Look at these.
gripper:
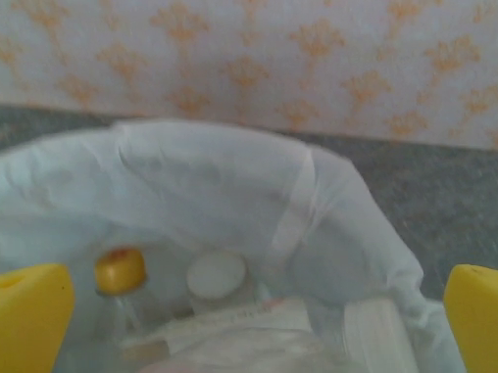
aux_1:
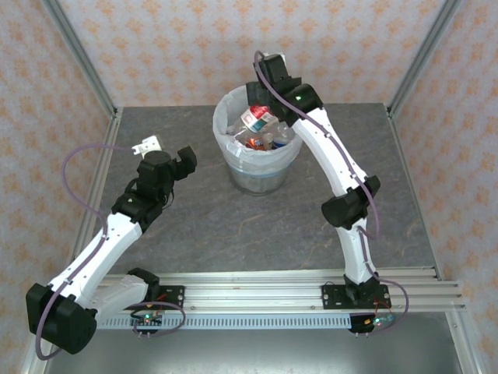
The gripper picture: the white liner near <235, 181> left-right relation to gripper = left
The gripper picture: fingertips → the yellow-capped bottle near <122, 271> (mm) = 168
